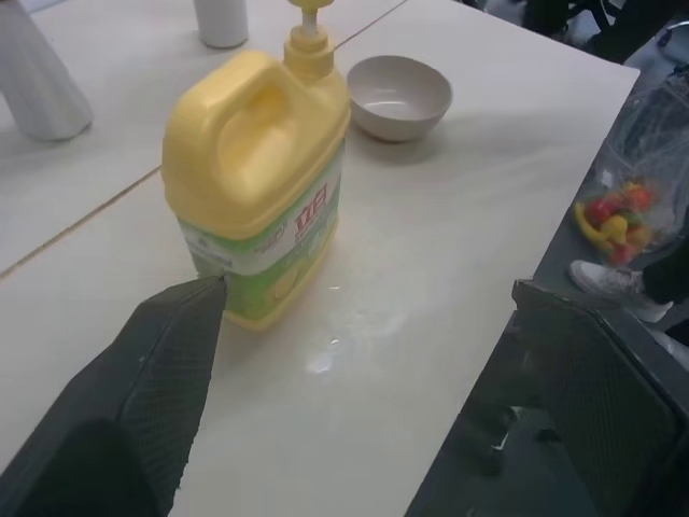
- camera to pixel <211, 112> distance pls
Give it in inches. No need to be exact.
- 8 inches, roughly.
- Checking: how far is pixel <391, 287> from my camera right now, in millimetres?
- About 389 millimetres.
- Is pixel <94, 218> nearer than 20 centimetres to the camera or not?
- no
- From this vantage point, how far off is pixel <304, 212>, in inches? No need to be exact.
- 11 inches from the camera.
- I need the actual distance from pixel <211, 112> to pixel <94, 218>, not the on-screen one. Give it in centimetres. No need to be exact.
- Straight line: 27 centimetres.
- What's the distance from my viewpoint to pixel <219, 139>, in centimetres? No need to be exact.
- 20 centimetres from the camera.
